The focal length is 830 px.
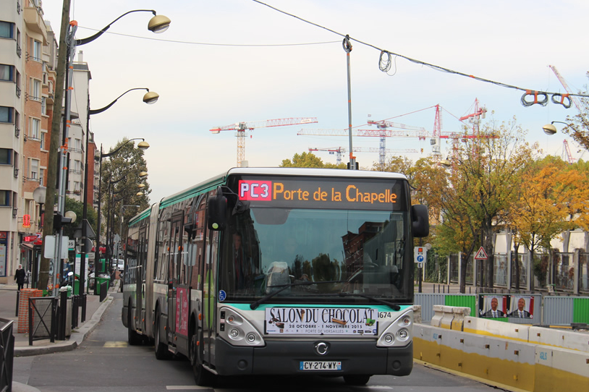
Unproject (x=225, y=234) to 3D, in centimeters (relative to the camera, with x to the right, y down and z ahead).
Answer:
(-88, 49, 1059)

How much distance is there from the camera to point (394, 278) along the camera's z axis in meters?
10.7

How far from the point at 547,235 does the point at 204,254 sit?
4547cm

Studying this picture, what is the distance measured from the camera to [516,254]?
58226mm

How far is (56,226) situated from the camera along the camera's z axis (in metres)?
21.6

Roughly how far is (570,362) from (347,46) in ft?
49.9

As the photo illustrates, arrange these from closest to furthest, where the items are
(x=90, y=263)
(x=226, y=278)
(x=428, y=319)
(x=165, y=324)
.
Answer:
1. (x=226, y=278)
2. (x=165, y=324)
3. (x=428, y=319)
4. (x=90, y=263)

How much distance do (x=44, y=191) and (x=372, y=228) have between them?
707 inches

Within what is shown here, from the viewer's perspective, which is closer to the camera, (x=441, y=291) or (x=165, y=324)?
(x=165, y=324)

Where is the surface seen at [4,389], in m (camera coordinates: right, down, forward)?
(-3.54, 2.36, 10.16)

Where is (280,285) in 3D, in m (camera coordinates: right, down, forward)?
(-0.18, 1.12, 10.44)

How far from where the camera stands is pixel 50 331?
1834 cm

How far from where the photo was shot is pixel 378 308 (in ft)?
34.8

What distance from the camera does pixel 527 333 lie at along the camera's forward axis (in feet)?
51.9

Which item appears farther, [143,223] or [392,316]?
[143,223]

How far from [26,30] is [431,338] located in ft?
181

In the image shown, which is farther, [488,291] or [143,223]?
[488,291]

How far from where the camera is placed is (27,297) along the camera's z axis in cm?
2033

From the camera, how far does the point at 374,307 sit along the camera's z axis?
10.6 m

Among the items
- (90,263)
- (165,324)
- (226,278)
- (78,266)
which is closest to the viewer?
(226,278)

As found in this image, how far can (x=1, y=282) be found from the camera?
60.0 m

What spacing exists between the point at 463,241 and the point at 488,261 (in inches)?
196

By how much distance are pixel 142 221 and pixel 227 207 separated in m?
9.17
